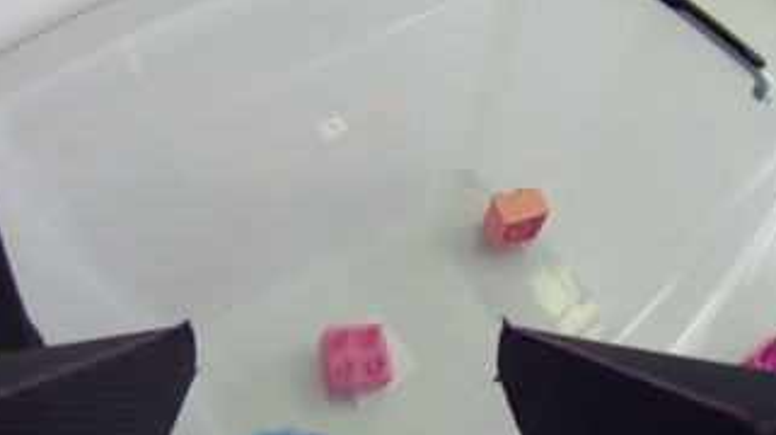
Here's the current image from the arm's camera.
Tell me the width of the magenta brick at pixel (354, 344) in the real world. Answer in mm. 35mm.
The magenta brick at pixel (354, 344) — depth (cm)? 28.9cm.
